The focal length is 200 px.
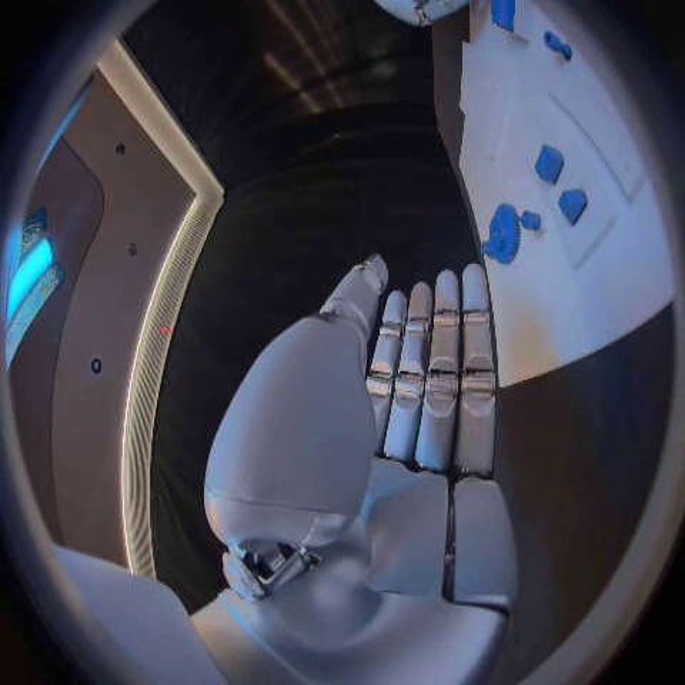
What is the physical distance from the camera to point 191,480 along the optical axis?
69.9 cm

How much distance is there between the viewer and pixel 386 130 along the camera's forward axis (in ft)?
2.666

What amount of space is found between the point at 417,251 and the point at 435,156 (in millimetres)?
497

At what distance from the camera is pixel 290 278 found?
0.749 m

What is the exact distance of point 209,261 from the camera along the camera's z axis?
105.8 centimetres

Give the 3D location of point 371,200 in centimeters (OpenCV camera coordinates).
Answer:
(11.0, -47.2, 72.0)

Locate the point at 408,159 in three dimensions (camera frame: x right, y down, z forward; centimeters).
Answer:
(29.9, -68.9, 72.4)

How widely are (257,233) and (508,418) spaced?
1.152 metres

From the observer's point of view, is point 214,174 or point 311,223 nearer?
point 311,223

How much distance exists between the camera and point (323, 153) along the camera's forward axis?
0.929 meters

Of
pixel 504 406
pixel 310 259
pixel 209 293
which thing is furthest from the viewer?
pixel 209 293

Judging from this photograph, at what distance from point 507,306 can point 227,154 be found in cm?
178.1

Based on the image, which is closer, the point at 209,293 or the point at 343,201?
the point at 343,201

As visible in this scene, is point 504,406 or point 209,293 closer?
point 504,406

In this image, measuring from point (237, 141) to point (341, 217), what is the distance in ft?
3.528

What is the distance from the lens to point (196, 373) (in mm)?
849

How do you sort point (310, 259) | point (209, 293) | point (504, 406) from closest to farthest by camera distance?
point (504, 406) → point (310, 259) → point (209, 293)

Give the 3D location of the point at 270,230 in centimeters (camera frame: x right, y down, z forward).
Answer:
(-38.6, -45.7, 88.3)

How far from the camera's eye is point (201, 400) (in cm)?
79.3

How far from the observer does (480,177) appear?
229mm

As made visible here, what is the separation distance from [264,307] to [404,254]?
0.576m

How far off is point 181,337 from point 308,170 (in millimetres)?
1146

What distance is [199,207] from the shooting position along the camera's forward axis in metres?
1.106
